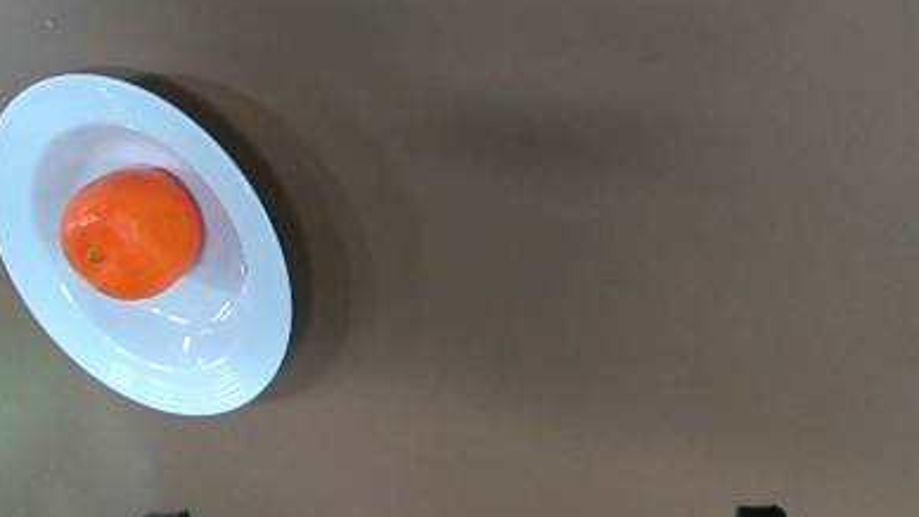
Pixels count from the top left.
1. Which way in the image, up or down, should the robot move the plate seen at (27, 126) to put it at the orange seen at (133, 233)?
down
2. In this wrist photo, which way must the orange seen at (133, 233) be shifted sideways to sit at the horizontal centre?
right
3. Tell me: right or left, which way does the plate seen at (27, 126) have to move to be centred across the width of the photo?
right
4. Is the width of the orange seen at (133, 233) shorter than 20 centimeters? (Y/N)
Y
